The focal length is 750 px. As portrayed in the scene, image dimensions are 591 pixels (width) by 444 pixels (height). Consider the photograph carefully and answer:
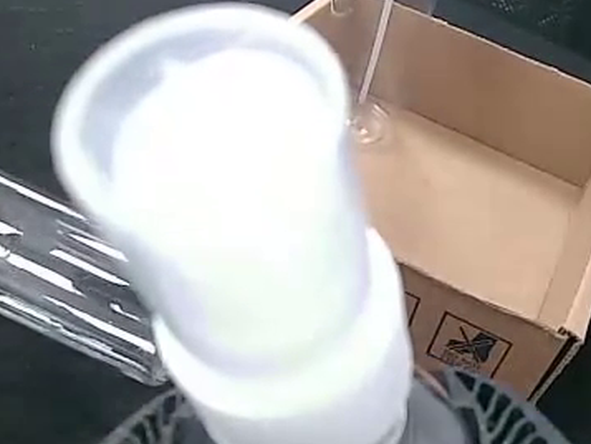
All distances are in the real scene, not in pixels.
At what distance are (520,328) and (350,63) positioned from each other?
16.3cm

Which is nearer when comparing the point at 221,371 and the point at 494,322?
the point at 221,371

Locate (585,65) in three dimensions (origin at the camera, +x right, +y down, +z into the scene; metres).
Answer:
(0.171, -0.093, 0.437)

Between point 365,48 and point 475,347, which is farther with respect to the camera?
point 365,48

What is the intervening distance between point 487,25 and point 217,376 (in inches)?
16.13

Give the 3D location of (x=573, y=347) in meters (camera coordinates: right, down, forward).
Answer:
(0.087, 0.039, 0.227)

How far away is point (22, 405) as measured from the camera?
233 mm

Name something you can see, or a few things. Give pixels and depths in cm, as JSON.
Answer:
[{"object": "spray-topped bottle", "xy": [227, 184], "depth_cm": 6.2}]

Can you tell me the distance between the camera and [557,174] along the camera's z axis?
35.6 cm

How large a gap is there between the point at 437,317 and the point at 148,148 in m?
0.192

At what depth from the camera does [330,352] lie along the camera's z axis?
8.1 cm

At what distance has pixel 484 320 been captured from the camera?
0.235 metres

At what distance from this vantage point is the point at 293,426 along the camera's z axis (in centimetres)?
8.3

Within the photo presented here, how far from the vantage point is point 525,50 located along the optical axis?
0.430 meters

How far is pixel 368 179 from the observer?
1.075 ft

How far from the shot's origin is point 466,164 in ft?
1.142

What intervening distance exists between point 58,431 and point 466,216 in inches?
7.21
